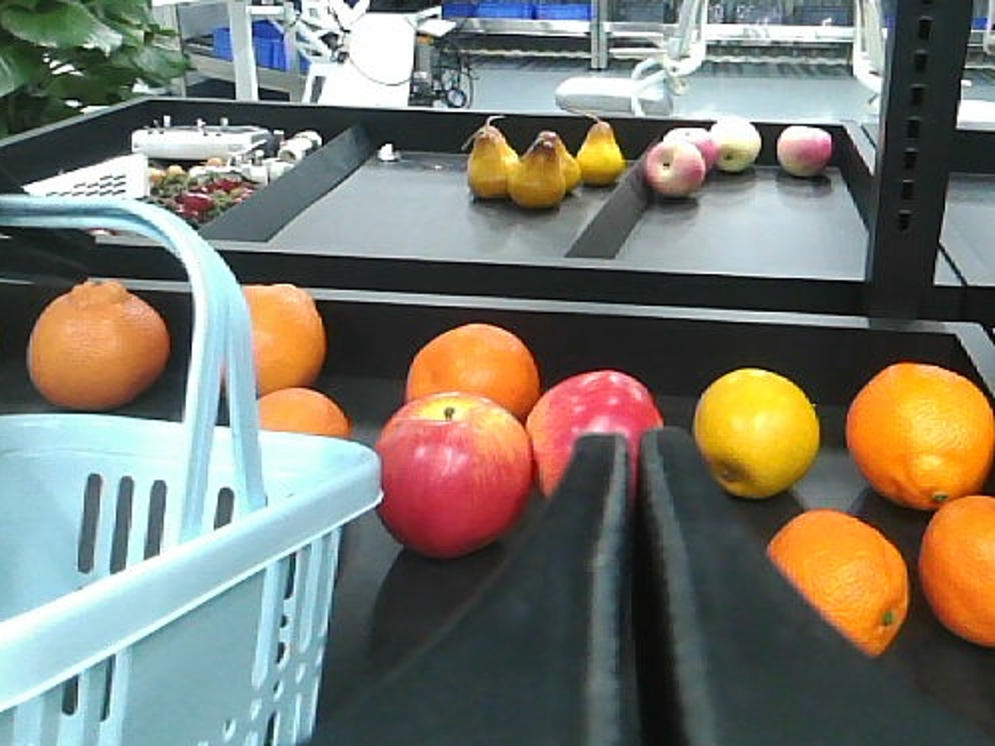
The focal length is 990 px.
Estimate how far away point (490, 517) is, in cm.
57.3
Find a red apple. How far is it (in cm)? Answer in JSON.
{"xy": [452, 449], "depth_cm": 56.6}
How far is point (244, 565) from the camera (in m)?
0.33
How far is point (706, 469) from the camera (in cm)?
10.5
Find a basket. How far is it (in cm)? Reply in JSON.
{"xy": [148, 587], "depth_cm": 28.6}
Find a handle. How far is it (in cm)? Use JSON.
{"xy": [220, 317], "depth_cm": 35.2}
